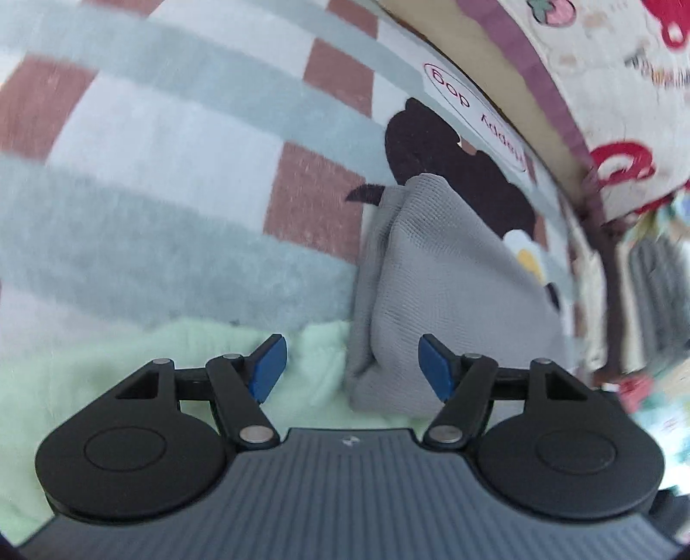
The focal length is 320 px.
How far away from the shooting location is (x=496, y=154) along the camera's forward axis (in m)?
0.417

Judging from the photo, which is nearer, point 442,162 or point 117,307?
point 117,307

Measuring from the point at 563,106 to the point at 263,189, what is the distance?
1.811ft

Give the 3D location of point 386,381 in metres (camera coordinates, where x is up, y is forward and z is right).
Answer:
(-0.064, 0.172, 0.022)

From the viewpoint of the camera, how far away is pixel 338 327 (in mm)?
189

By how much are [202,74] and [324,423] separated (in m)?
0.227

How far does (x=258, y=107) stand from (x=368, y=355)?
172 mm

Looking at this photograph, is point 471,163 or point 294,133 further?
point 471,163

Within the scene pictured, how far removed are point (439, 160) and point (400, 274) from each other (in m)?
0.165

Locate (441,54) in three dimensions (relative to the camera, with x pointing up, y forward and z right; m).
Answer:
(0.321, 0.395, 0.141)

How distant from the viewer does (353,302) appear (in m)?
0.207

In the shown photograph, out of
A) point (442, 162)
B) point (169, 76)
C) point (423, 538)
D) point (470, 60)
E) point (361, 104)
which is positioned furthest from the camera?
point (470, 60)

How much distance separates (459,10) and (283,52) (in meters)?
0.289

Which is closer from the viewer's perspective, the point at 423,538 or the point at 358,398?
the point at 423,538

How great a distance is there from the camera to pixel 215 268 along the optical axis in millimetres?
157

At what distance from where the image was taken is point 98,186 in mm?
123

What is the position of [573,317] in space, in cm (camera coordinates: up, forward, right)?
(-10.2, 53.6, 46.0)

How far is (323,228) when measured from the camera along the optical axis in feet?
0.670

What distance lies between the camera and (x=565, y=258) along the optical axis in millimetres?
558

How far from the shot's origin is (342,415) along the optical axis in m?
0.168

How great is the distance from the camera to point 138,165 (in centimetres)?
13.8

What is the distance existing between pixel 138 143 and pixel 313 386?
0.164m

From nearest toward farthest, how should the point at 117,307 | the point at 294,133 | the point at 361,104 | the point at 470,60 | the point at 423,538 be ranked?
the point at 423,538, the point at 117,307, the point at 294,133, the point at 361,104, the point at 470,60
